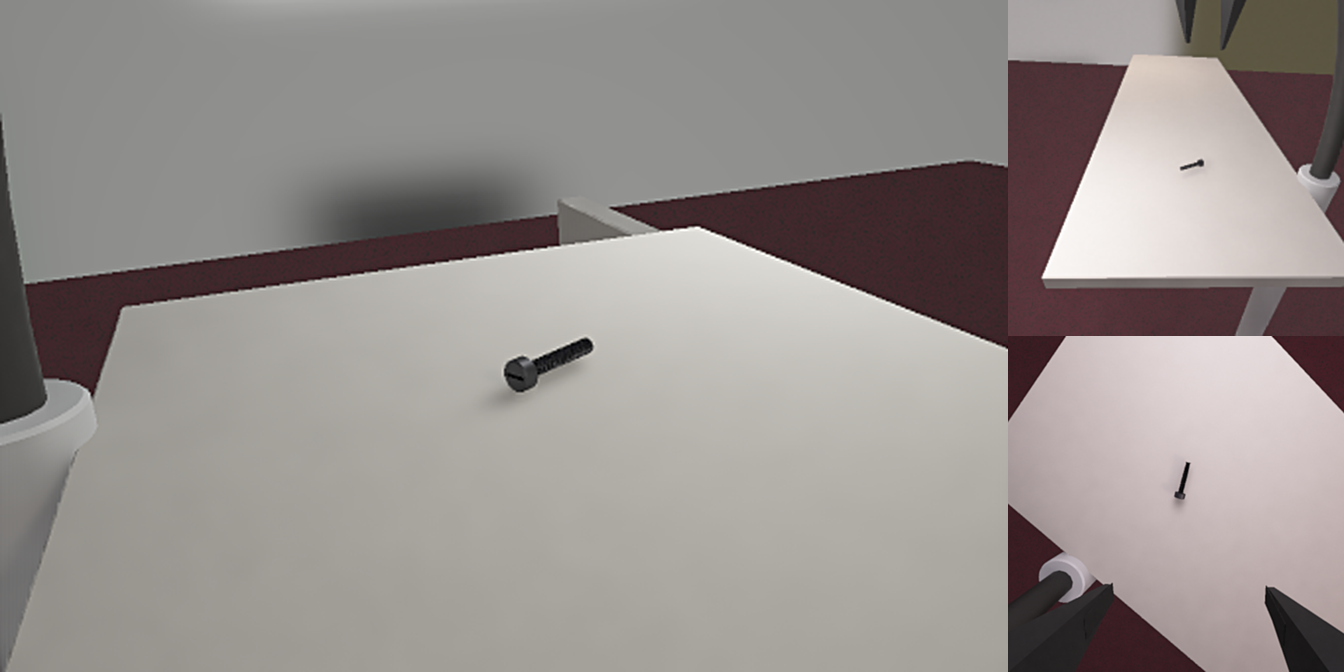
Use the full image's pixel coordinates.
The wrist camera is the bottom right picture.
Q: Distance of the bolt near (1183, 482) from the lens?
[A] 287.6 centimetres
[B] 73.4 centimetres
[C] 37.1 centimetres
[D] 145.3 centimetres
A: [C]
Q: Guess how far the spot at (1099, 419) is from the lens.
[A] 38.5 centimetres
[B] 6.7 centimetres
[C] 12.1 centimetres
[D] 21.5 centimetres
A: [A]
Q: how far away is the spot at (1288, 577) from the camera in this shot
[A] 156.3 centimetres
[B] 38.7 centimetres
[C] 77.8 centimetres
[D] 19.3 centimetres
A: [B]
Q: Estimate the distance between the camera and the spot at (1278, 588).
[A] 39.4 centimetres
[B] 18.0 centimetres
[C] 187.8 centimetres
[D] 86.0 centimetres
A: [A]
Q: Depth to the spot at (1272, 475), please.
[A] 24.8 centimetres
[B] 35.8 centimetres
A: [B]
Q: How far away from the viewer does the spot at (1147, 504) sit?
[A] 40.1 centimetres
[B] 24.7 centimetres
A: [A]
